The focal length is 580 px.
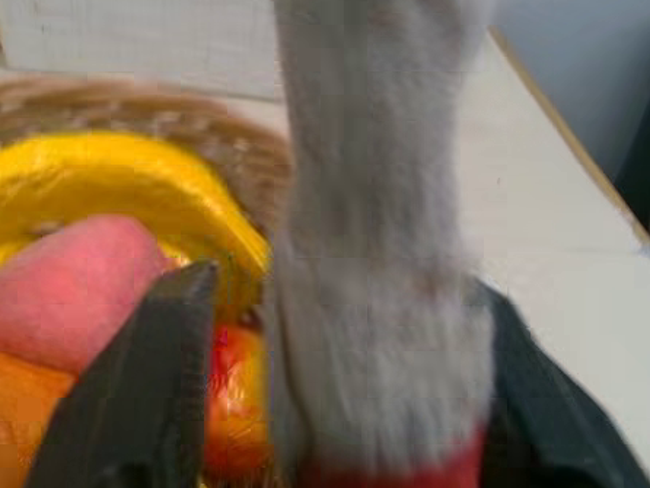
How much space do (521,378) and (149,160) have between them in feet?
0.502

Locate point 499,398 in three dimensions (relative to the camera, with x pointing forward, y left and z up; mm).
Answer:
(63, -18, -16)

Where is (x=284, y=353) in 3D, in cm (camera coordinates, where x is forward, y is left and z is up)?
(6.6, 0.5, -1.3)

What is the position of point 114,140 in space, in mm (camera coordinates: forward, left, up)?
(190, 72, 36)

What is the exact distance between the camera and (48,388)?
0.117 m

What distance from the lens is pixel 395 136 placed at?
56 mm

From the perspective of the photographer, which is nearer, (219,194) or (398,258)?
(398,258)

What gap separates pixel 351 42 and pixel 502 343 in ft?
0.126

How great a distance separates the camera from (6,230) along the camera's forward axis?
0.583 feet

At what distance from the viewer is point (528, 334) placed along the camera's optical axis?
72 millimetres

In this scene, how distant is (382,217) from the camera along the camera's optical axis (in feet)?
0.190

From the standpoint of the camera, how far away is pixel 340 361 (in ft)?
0.200

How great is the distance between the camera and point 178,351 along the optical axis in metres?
0.068

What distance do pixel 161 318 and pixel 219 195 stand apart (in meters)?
0.124

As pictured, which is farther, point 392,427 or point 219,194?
point 219,194

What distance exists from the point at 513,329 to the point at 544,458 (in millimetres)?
17

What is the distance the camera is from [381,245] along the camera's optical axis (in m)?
0.059

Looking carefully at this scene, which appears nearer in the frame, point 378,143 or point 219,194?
point 378,143

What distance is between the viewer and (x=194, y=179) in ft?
0.629

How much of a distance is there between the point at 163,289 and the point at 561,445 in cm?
5.4
